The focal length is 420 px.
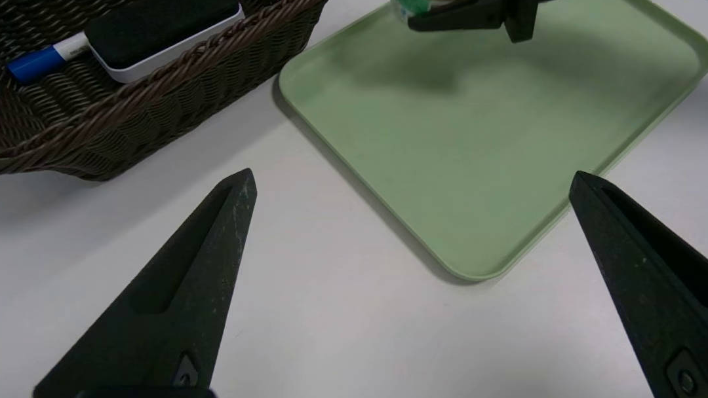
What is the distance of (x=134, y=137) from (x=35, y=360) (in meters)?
0.17

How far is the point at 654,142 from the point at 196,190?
0.41 m

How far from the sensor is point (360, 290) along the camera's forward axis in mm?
322

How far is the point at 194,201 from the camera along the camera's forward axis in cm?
35.7

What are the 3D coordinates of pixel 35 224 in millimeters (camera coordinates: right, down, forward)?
(-255, 20, 350)

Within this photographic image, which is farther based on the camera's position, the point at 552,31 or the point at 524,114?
the point at 552,31

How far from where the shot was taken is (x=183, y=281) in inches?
3.23

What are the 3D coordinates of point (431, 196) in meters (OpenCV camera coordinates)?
(0.065, -0.002, 0.351)

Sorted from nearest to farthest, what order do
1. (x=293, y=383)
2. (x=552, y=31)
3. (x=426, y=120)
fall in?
1. (x=293, y=383)
2. (x=426, y=120)
3. (x=552, y=31)

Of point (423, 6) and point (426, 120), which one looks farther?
point (426, 120)

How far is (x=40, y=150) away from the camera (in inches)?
10.14

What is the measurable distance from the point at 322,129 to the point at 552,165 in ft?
0.68

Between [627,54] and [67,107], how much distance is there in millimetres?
531

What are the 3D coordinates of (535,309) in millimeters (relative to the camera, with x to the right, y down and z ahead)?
(138, 84, 312)

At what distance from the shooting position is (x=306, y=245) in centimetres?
33.8

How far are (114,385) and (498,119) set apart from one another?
1.232 feet

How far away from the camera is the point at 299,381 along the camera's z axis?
11.65 inches

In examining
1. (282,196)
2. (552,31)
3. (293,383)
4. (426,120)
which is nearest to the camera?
(293,383)

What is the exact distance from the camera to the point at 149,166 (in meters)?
0.37

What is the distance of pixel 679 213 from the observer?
34.2 centimetres

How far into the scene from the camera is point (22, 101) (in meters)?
0.38

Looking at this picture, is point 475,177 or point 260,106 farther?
point 260,106

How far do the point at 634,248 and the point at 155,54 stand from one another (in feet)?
1.26
